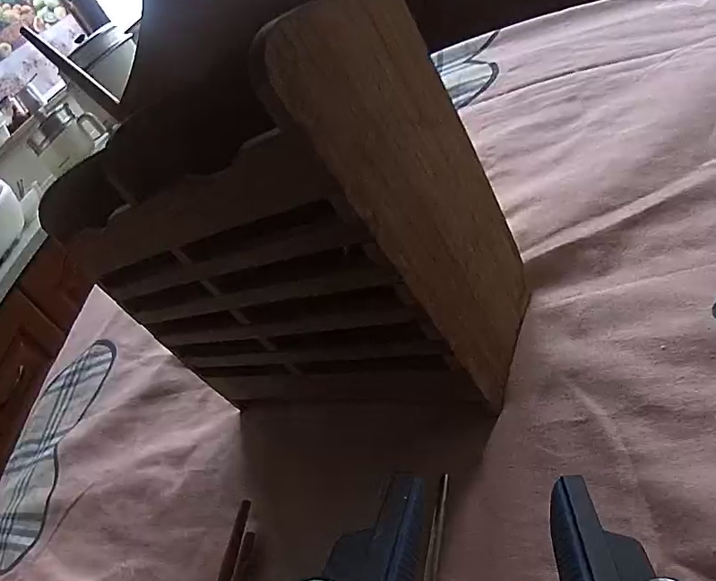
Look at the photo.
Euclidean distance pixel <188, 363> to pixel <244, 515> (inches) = 3.0
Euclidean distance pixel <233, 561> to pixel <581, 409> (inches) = 5.4
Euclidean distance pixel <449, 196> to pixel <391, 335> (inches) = 1.8
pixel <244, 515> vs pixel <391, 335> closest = pixel <391, 335>
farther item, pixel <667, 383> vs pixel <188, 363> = pixel <188, 363>
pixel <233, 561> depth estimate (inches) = 7.4
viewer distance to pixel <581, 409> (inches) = 6.2
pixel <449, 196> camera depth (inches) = 6.4
